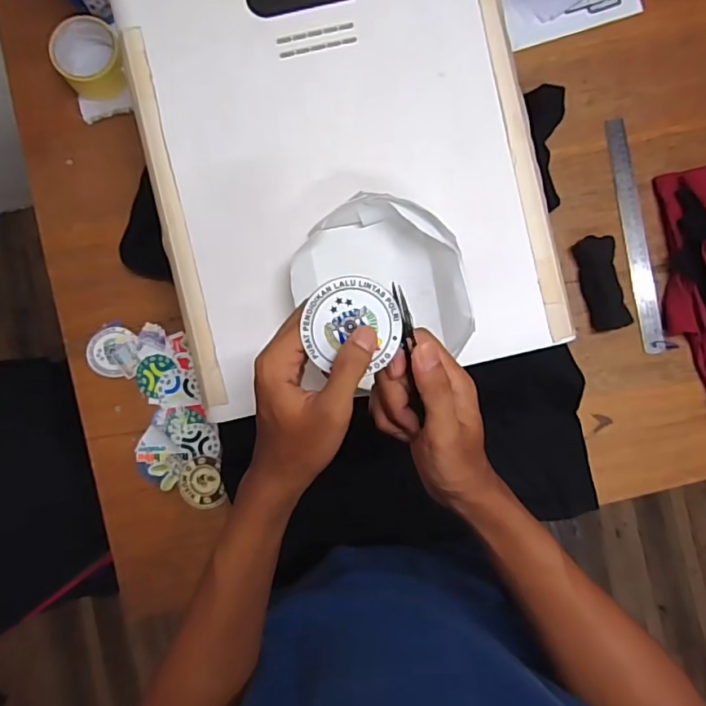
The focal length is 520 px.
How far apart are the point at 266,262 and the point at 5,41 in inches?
22.10

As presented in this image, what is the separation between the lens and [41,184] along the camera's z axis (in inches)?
27.84

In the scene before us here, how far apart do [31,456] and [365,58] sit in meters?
0.88

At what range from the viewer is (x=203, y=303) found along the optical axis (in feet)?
1.78

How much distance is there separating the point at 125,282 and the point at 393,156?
403 millimetres

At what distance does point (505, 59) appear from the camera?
56.1 cm

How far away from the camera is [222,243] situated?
0.55 metres

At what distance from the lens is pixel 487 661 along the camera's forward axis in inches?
14.63

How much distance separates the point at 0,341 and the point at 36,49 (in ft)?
3.30

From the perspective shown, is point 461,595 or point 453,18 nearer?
point 461,595

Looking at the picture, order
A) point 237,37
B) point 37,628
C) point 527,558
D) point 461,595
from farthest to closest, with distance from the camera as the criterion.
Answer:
point 37,628 > point 237,37 > point 461,595 > point 527,558

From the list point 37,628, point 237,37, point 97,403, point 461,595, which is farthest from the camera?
point 37,628

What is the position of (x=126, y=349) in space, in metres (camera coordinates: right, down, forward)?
(-0.302, -0.004, 0.689)

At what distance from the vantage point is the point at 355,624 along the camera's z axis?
0.44m

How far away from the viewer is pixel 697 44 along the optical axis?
74.7 centimetres

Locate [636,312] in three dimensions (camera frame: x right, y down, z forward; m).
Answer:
(0.383, -0.054, 0.715)

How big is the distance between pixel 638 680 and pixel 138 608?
594 mm

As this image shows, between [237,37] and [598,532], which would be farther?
[598,532]

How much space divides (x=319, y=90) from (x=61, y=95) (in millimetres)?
407

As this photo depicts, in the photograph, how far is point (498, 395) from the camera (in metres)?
0.69

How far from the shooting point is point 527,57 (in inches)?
29.73

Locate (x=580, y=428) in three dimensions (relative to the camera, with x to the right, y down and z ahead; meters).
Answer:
(0.308, 0.103, 0.708)
